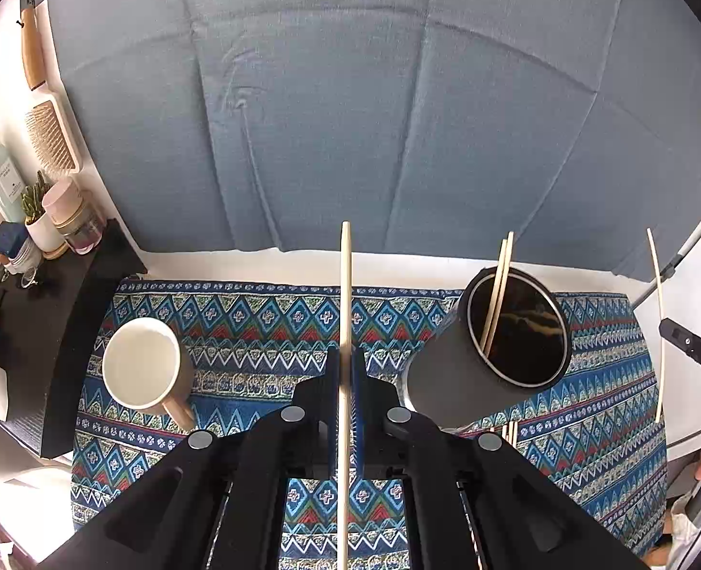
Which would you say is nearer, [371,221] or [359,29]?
[359,29]

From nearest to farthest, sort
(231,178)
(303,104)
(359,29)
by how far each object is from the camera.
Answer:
(359,29) < (303,104) < (231,178)

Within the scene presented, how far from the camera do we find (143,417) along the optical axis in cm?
26.1

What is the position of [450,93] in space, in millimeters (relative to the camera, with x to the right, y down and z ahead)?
(100, -187, 234)

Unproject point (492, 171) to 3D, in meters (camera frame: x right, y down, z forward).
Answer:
(0.172, -0.136, 0.310)

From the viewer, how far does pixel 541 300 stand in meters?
0.237

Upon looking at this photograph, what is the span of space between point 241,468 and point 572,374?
49.5 centimetres

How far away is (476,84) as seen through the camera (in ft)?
0.730

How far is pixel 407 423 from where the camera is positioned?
7.5cm

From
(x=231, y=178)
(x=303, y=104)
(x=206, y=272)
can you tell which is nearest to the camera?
(x=303, y=104)

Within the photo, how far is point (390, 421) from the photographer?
0.248 ft

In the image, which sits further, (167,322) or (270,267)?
(270,267)

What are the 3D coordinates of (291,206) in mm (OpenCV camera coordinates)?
(-74, -100, 360)

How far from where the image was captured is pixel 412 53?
204 mm

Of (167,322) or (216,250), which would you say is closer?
(167,322)

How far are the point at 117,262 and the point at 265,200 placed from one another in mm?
246

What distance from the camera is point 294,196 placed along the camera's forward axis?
348 mm

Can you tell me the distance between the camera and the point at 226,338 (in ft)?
1.112

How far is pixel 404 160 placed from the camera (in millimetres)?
305

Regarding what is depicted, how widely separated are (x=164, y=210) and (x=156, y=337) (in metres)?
0.191

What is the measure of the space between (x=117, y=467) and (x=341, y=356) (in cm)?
33.6

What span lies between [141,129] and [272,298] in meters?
0.277

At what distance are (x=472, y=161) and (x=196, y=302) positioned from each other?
389mm
